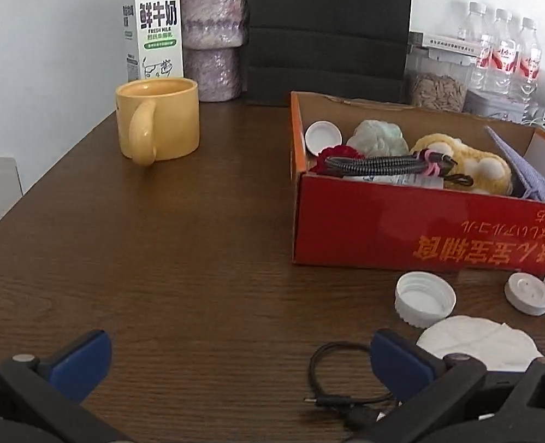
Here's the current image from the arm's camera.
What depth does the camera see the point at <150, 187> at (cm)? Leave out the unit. 38.5
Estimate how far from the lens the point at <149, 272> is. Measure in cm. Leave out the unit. 27.6
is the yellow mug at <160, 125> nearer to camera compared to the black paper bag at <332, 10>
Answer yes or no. Yes.
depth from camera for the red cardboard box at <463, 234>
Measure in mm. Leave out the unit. 269
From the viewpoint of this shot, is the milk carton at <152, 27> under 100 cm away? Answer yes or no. Yes.
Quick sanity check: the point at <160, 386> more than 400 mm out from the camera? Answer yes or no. No.
